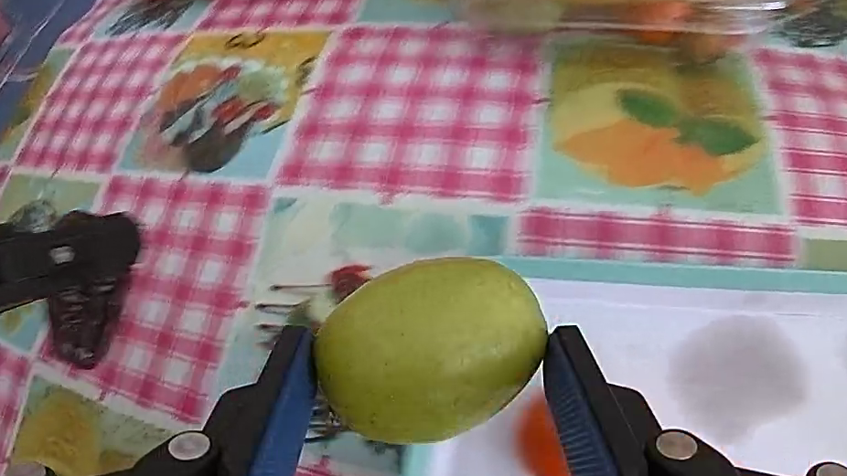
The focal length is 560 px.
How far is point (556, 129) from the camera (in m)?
0.26
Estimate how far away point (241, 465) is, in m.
0.07
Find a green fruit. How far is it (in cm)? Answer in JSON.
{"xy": [433, 361], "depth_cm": 10.4}
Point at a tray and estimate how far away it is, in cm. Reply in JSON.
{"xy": [730, 276], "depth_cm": 18.2}
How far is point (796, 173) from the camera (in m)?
0.22
